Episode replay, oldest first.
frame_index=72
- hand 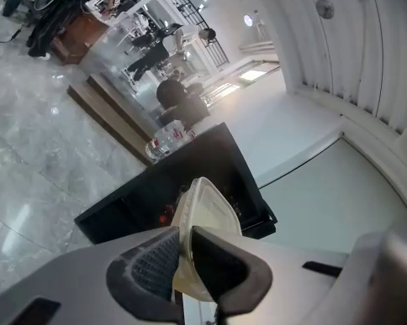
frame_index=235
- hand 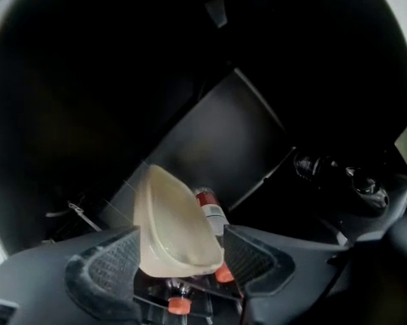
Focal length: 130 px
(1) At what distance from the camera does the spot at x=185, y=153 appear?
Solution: Its depth is about 0.34 metres.
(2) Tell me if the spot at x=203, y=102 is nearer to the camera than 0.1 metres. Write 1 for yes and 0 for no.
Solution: 0
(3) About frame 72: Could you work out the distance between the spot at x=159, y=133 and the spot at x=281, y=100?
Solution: Estimated: 2.35 metres.
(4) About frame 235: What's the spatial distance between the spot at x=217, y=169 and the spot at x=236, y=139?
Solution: About 0.10 metres, straight-line.
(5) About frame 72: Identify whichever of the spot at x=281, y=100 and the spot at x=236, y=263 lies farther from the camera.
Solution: The spot at x=281, y=100 is deeper.
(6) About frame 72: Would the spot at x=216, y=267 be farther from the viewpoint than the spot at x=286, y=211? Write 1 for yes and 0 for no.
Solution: 0
